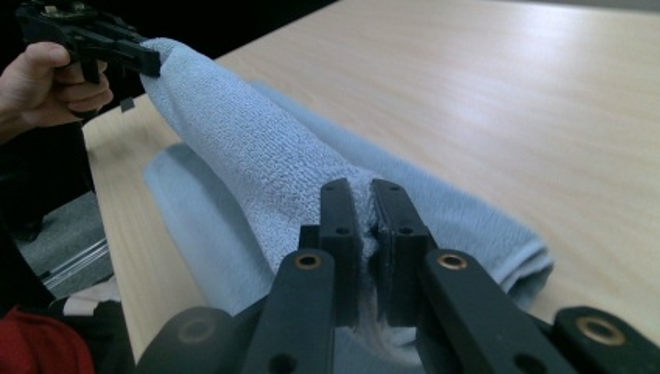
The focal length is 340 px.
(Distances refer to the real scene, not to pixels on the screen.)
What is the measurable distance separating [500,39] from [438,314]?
0.45 metres

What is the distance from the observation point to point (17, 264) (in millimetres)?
439

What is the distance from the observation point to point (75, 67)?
330 millimetres

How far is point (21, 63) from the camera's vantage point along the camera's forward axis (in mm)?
307

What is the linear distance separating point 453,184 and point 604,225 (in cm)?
9.6

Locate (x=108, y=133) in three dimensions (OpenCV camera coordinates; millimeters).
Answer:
(-322, -78, 490)

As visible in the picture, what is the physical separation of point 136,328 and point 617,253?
313 mm

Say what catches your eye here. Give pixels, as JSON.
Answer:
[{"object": "towel", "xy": [257, 156]}]

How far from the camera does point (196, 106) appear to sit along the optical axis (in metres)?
0.24

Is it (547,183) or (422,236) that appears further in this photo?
(547,183)

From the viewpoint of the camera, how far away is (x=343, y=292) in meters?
0.08

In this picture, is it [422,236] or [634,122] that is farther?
[634,122]

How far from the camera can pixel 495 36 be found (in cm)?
42.5

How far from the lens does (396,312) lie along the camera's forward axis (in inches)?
3.16

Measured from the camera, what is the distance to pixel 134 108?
0.53m

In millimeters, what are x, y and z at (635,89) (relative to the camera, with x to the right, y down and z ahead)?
(270, -85, 296)

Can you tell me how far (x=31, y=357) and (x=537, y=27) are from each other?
61.6 cm

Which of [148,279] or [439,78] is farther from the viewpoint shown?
[439,78]
